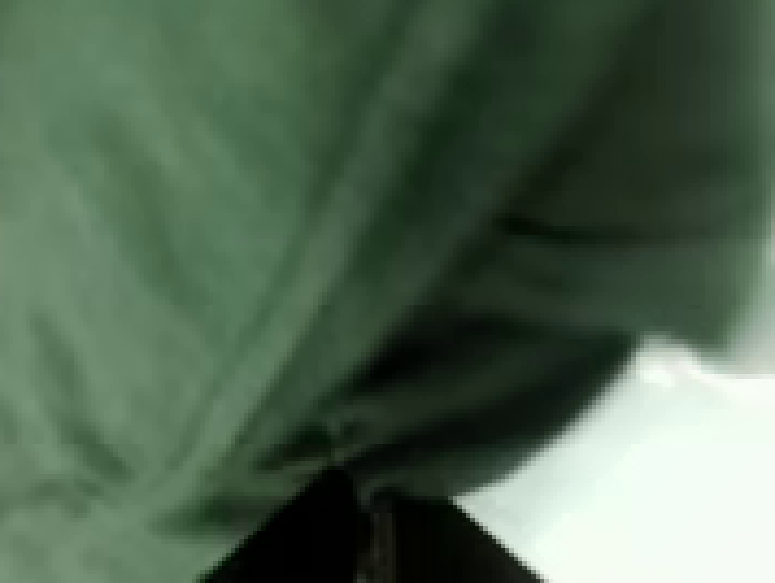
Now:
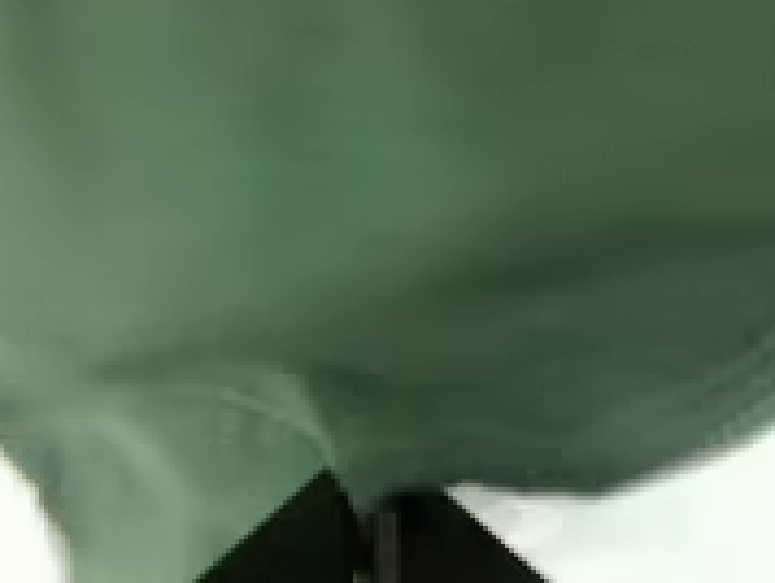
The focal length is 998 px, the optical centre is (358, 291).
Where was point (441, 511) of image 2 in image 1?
on the gripper
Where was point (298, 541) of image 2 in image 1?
on the gripper
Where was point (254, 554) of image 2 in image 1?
on the gripper
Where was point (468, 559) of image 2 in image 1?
on the gripper
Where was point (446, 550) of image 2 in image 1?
on the gripper
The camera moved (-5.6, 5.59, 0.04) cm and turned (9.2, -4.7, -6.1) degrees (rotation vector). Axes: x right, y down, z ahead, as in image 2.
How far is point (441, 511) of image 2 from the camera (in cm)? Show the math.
In image 1: it moves with the camera, so can't triangulate
Depth by eye ~ 16.4 cm
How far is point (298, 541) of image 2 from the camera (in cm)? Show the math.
In image 1: it moves with the camera, so can't triangulate
Depth by eye ~ 15.0 cm
